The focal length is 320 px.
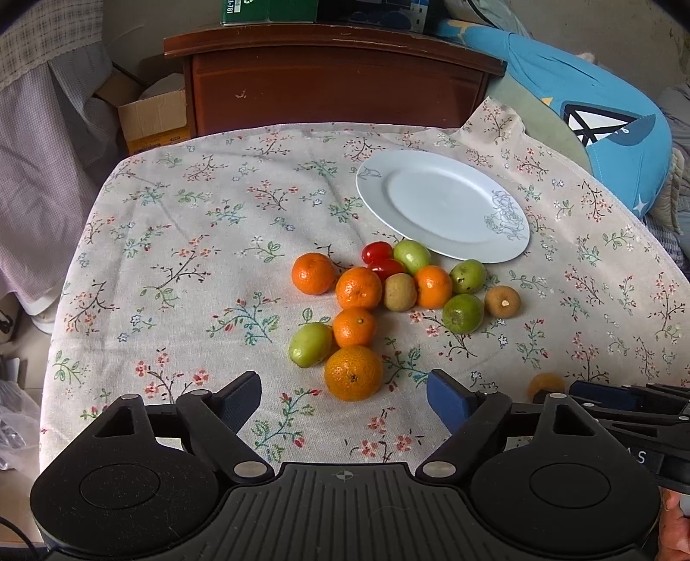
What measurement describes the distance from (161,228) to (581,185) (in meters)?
0.485

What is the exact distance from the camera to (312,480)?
57 mm

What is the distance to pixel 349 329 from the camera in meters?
0.199

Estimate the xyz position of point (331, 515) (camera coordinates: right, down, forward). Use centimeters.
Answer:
(-0.3, 3.9, 4.8)

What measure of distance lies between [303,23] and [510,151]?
34.6 centimetres

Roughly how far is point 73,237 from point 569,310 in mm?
725

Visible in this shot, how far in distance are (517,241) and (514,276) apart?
0.044 meters

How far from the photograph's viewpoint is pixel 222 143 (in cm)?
36.9

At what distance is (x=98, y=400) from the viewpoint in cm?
15.7

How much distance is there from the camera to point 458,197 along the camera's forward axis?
351 mm

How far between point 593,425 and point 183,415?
0.391ft

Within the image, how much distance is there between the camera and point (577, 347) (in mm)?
232

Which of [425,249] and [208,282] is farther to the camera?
[425,249]

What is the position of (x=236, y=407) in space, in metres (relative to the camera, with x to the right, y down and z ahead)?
(-0.042, 0.041, 0.112)

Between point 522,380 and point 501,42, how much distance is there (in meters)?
0.514

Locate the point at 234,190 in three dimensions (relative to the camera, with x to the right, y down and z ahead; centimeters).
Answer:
(-11.9, -11.5, 31.5)

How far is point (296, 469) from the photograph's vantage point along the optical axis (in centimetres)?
6.0

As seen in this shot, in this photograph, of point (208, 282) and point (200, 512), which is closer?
point (200, 512)

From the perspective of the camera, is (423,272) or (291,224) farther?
(291,224)

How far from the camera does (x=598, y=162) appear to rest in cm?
27.6

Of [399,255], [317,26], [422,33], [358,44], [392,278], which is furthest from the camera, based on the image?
[422,33]

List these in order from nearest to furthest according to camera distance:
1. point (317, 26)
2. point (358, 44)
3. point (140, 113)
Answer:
point (317, 26)
point (358, 44)
point (140, 113)

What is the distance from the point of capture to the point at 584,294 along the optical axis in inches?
11.11
